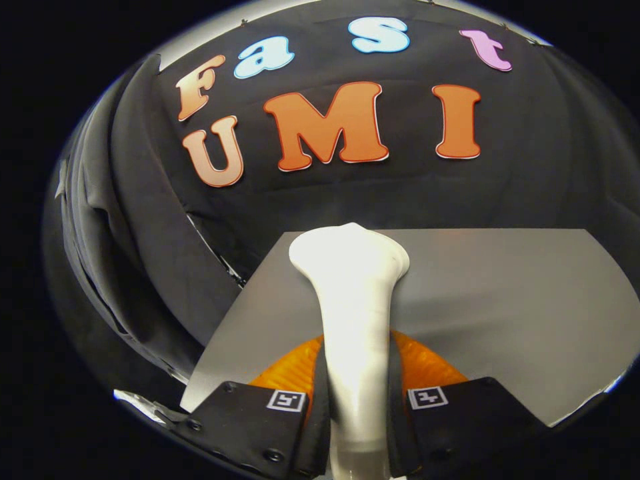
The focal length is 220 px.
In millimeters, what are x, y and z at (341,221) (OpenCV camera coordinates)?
(79, -84, 832)

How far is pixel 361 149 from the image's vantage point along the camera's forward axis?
0.65 metres

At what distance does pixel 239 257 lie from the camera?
105.6 centimetres

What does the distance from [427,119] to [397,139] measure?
0.14m

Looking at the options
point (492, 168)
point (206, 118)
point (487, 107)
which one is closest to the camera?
point (487, 107)

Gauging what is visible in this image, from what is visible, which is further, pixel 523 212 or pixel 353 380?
pixel 523 212

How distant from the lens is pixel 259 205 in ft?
2.77

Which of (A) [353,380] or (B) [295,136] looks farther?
(B) [295,136]

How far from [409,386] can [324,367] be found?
46 millimetres

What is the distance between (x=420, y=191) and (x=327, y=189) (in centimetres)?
33.4

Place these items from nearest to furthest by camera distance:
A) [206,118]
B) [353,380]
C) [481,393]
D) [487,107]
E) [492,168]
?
[481,393], [353,380], [487,107], [492,168], [206,118]

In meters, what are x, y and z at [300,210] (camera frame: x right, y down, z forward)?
(-0.078, -0.130, 0.831)

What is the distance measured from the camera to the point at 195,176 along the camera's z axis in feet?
2.69

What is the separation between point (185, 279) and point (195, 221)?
93.9 centimetres

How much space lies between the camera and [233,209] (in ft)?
2.89

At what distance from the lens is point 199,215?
945 mm

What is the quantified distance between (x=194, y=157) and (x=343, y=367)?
1.00 m

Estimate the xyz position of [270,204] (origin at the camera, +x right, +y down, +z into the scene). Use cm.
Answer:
(-19.8, -15.9, 83.5)

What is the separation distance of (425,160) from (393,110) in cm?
22.6

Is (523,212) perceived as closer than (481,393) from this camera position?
No

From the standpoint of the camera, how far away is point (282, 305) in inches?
8.61

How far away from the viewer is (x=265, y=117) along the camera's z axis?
622 millimetres

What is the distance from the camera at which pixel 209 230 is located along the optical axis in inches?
38.76
